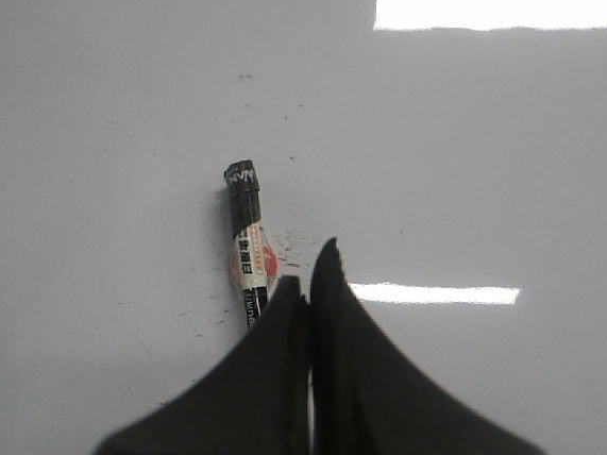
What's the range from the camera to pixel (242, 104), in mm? Approximately 363 millimeters.
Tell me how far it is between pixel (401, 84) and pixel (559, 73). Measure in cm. 11.2 centimeters or so.
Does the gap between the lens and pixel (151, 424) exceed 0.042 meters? Yes.
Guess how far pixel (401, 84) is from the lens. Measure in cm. 36.3 centimeters.
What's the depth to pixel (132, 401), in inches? I'd say 13.0 inches.
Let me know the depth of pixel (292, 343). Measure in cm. 9.7 centimeters from the camera.
